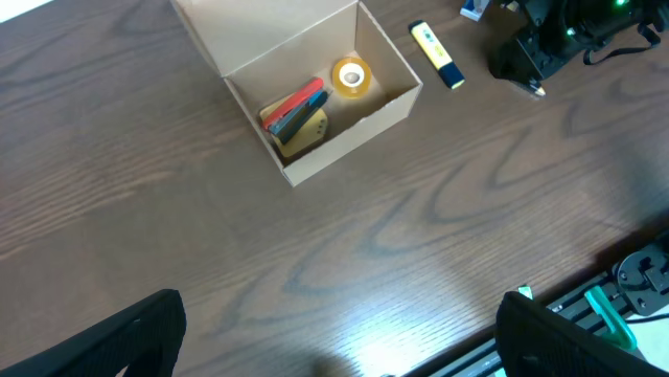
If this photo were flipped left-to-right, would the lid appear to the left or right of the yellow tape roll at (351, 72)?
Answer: right
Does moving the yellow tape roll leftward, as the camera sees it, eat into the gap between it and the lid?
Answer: yes
